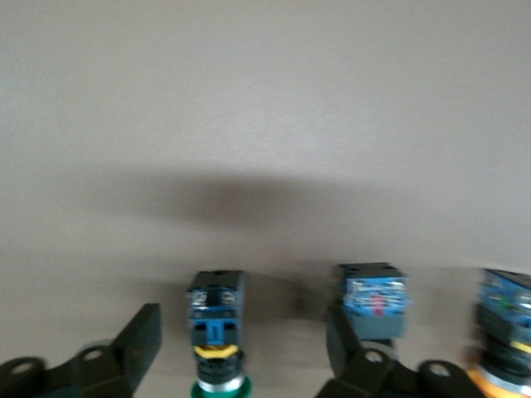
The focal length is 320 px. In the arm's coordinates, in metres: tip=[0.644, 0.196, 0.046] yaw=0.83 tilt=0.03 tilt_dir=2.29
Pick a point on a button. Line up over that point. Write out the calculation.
Button: at (216, 332)
Going straight down, the gripper lands at: (250, 282)
Error right in the picture ≈ -0.019 m
Error up in the picture ≈ -0.018 m
Picture right, in the arm's axes = (cos(yaw), sin(yaw)) = (cos(0.83), sin(0.83)) = (0.675, 0.738)
Picture up, in the arm's axes = (-sin(yaw), cos(yaw)) = (-0.738, 0.675)
Move = error right × picture right + error up × picture up = -0.019 × (0.675, 0.738) + (-0.018) × (-0.738, 0.675) = (0.000, -0.026) m
Target = tip + move = (0.644, 0.196) + (0.000, -0.026) = (0.644, 0.170) m
Length of the move = √(0.000² + (-0.026)²) = 0.026 m
Lined up to begin with (within 0.02 m)? 0.026 ≥ 0.02, so no
